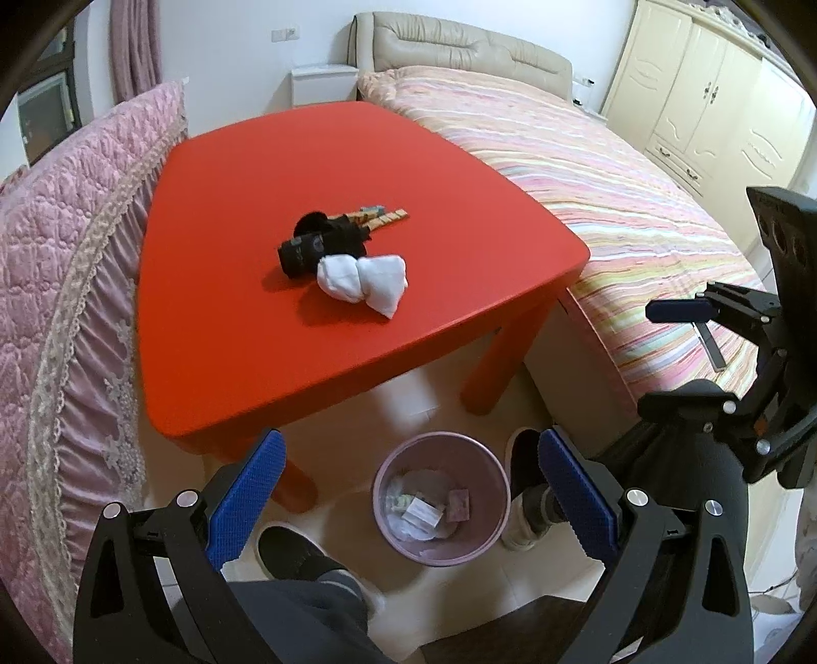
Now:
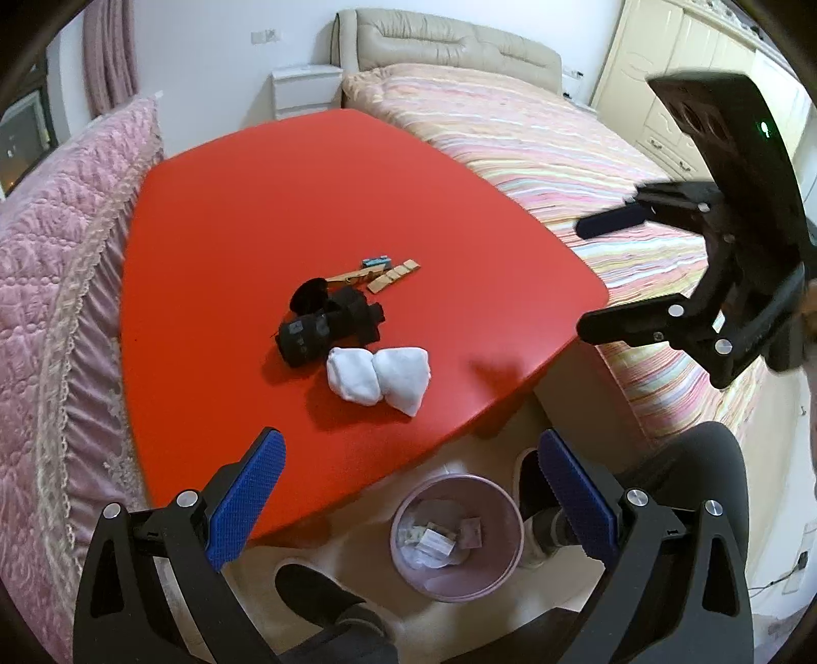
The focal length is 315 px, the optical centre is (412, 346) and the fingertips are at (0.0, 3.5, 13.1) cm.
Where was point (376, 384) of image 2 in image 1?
[357, 279]
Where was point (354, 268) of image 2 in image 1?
[351, 211]
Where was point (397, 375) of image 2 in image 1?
[375, 272]
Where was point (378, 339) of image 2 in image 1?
[364, 254]
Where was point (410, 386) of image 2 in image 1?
[386, 283]
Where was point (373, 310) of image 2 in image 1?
[362, 230]
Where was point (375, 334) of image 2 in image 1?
[362, 251]
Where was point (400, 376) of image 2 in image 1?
[378, 273]
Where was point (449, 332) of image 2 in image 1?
[431, 263]
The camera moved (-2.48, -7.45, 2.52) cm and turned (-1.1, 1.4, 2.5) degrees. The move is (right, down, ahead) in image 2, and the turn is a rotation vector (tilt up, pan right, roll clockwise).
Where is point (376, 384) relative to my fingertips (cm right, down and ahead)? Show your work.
Match in image 1: (357, 279)
Lens distortion: small
Corrected for the turn = (357, 279) rotated by (1.1, -1.4, -2.5) degrees = (346, 275)
Parallax in y = 275 - 384 = -109 px
Pixels from centre = 275 - 346 = -71 px
Depth = (focal length * move down - pixels from centre * move ahead) / parallax = (315 * (-7.45) - (-71) * 2.52) / (-109) = (-2346.75 - (-178.92)) / (-109) = -2167.83 / (-109) = 19.9 cm
Right of the camera = (x - centre x) * depth / focal length = (376 - 412) * 19.9 / 315 = -2.3 cm
Down from the camera = (y - centre y) * depth / focal length = (384 - 346) * 19.9 / 315 = 2.4 cm
Offset = (right, down, depth) - fingertips = (-2.3, 2.4, 19.9) - (0.0, 3.5, 13.1) = (-2.3, -1.1, 6.8) cm
Between the fingers? no
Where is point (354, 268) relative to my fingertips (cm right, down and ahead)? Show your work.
Match in image 1: (351, 211)
Lens distortion: too large to triangulate
Depth ~ 29.5 cm
Right of the camera ~ -5.6 cm
Down from the camera ~ -7.5 cm
Offset = (right, down, depth) - fingertips = (-5.6, -7.5, 29.5) - (0.0, 3.5, 13.1) = (-5.6, -11.0, 16.4) cm
Between the fingers? no
